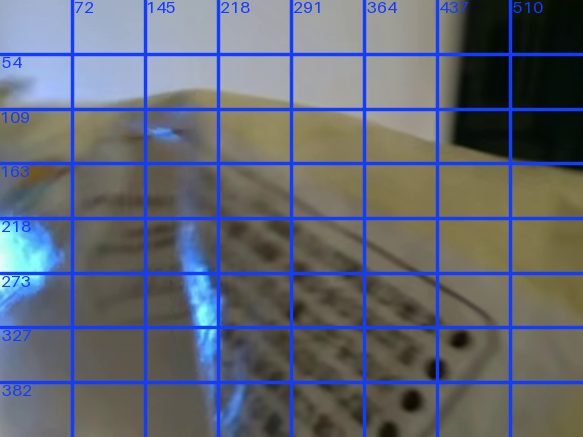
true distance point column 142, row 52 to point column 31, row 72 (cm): 5.6
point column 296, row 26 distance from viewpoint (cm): 28.5
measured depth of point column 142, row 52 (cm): 27.6
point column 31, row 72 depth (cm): 27.5
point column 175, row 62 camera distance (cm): 27.9
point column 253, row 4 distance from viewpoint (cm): 27.9
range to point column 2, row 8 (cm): 26.7
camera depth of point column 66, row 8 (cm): 26.9
